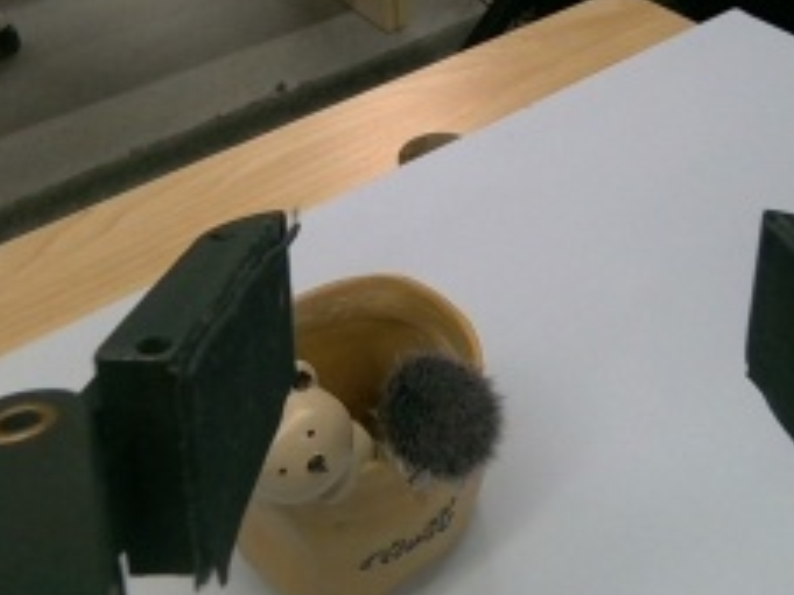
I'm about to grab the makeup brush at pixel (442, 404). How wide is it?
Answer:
23 mm wide.
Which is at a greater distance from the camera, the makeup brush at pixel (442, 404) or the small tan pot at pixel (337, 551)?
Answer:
The more distant is the small tan pot.
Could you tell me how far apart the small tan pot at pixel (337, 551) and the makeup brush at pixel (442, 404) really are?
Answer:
~94 mm
